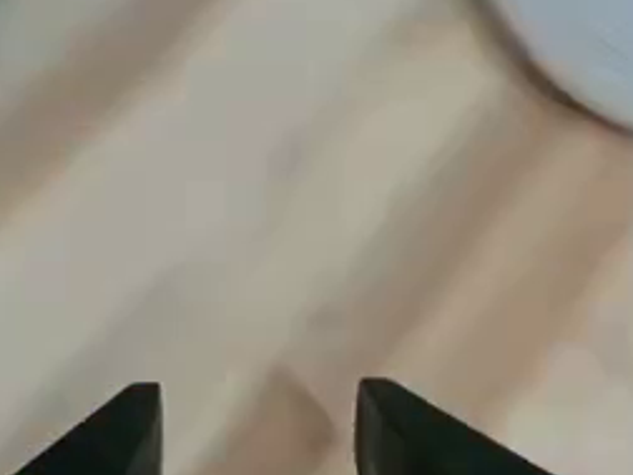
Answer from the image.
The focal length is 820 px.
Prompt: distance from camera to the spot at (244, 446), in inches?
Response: 10.6 in

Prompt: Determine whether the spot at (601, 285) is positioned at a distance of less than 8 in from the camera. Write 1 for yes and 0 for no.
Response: 0

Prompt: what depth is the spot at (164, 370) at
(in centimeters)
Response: 26.1 cm

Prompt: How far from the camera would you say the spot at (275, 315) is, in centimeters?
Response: 28.2 cm

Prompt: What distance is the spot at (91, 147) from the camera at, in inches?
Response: 10.4 in

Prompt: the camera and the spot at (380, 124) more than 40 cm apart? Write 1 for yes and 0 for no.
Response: 0

